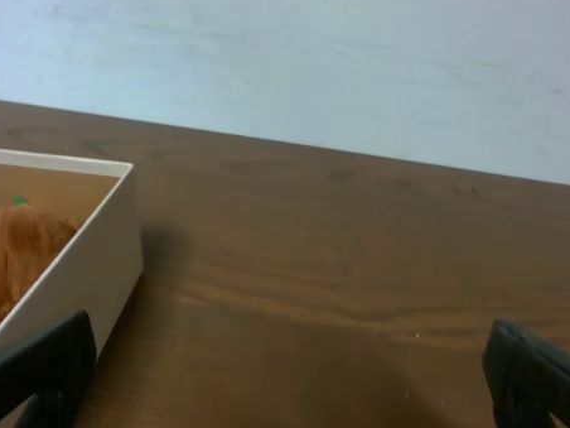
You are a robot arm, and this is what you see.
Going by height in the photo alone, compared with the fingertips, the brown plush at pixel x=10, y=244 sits higher.
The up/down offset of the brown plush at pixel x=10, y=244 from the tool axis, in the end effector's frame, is 47 mm down.
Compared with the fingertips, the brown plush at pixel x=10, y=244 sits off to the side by 156 mm left.
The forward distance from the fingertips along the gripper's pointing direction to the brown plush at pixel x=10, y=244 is 124 mm.
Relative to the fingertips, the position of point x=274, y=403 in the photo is lower.
